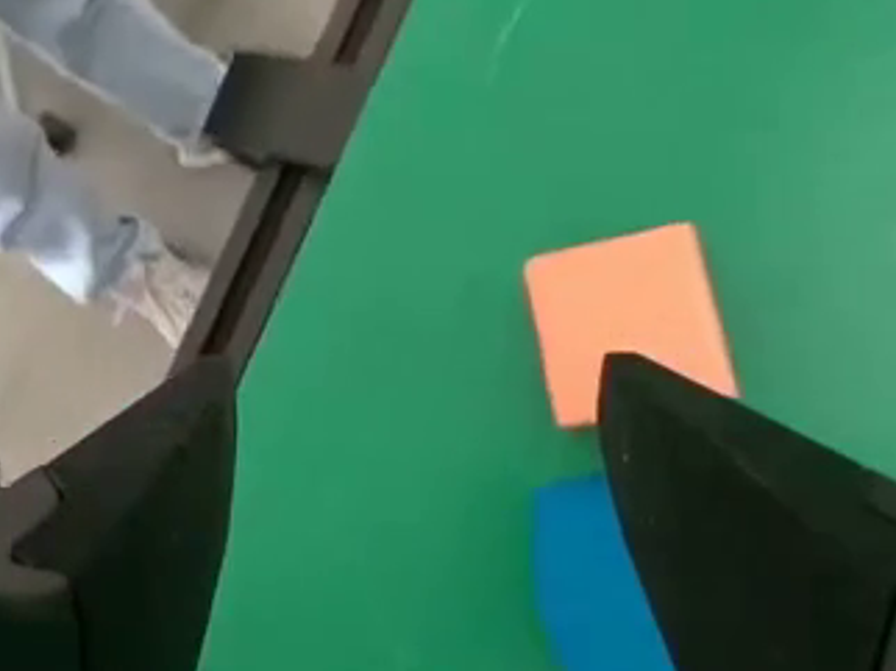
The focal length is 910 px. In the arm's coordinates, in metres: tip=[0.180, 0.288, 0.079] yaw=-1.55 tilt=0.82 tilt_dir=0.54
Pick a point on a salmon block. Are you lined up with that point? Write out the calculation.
Salmon block: pixel (630, 321)
Going straight down, the gripper lands at: (567, 447)
Gap right in the image ≈ 0.016 m
Gap up in the image ≈ 0.020 m
Image right, in the arm's axes = (cos(yaw), sin(yaw)) = (cos(-1.55), sin(-1.55)) = (0.021, -1.000)
Image up, in the arm's axes = (-sin(yaw), cos(yaw)) = (1.000, 0.021)
Move = gap right × image right + gap up × image up = 0.016 × (0.021, -1.000) + 0.020 × (1.000, 0.021) = (0.020, -0.016) m
New position = tip + move = (0.180, 0.288) + (0.020, -0.016) = (0.200, 0.272) m
Distance to move = √(0.020² + (-0.016)²) = 0.026 m
Lined up (within 0.02 m)? 0.026 ≥ 0.02, so no
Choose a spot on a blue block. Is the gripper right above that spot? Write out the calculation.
Blue block: pixel (596, 561)
Going straight down, the gripper lands at: (567, 447)
Gap right in the image ≈ 0.008 m
Gap up in the image ≈ -0.020 m
Image right, in the arm's axes = (cos(yaw), sin(yaw)) = (cos(-1.55), sin(-1.55)) = (0.021, -1.000)
Image up, in the arm's axes = (-sin(yaw), cos(yaw)) = (1.000, 0.021)
Move = gap right × image right + gap up × image up = 0.008 × (0.021, -1.000) + (-0.020) × (1.000, 0.021) = (-0.020, -0.008) m
New position = tip + move = (0.180, 0.288) + (-0.020, -0.008) = (0.160, 0.280) m
Distance to move = √((-0.020)² + (-0.008)²) = 0.022 m
Lined up (within 0.02 m)? 0.022 ≥ 0.02, so no
